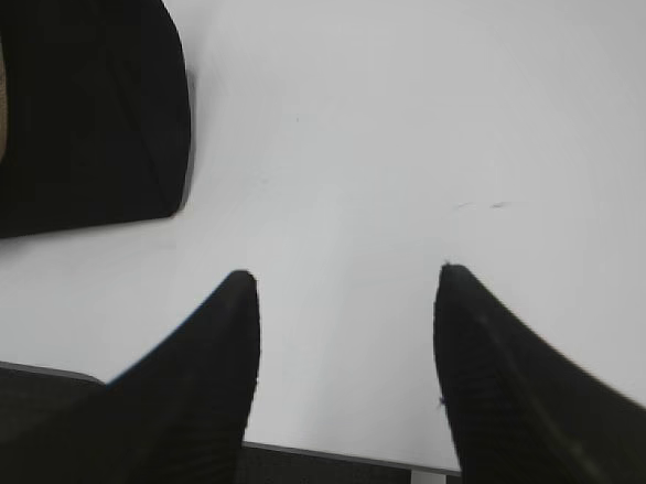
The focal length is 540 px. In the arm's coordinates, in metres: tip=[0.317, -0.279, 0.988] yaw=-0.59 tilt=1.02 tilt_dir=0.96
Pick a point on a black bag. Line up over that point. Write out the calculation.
Black bag: at (89, 99)
Spot straight below the gripper: (331, 465)
Error right in the image ≈ -0.129 m
Error up in the image ≈ 0.159 m
Image right, in the arm's axes = (cos(yaw), sin(yaw)) = (cos(-0.59), sin(-0.59)) = (0.831, -0.556)
Image up, in the arm's axes = (-sin(yaw), cos(yaw)) = (0.556, 0.831)
Move = error right * image right + error up * image up = -0.129 * (0.831, -0.556) + 0.159 * (0.556, 0.831) = (-0.019, 0.204) m
Goal = tip + move = (0.317, -0.279) + (-0.019, 0.204) = (0.298, -0.075) m
Distance to move = sqrt((-0.019)^2 + 0.204^2) = 0.205 m
Lined up to begin with (within 0.02 m)? 0.205 >= 0.02, so no
